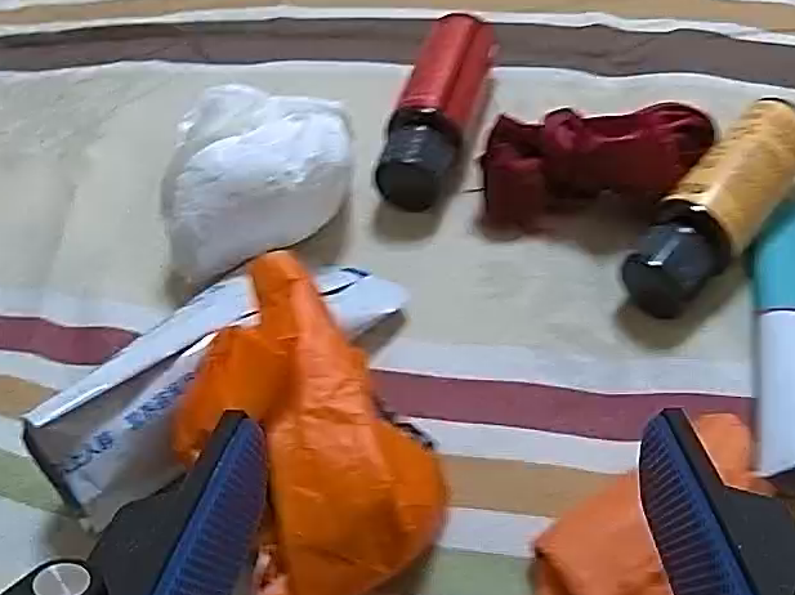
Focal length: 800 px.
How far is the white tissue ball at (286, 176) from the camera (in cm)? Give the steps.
Physical size ≈ 4.9 cm
Edge pixels: (161, 195), (355, 167)
Size in pixels = √((355 − 161)² + (195 − 167)²) = 196 px
Distance from the camera = focal length × physical size ÷ size in pixels = 800 × 4.9 ÷ 196 = 20.0 cm
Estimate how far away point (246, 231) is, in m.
0.18
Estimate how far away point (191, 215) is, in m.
0.18
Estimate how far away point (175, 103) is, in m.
0.26
